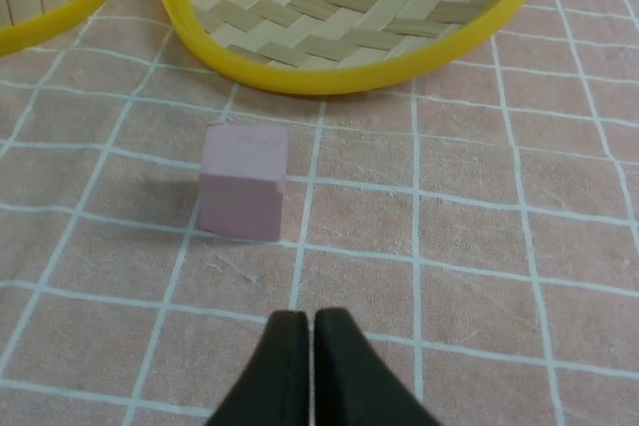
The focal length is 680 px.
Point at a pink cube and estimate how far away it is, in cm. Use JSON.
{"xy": [245, 148], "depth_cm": 27.5}
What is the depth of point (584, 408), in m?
0.236
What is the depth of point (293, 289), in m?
0.267
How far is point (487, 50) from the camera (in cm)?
40.5
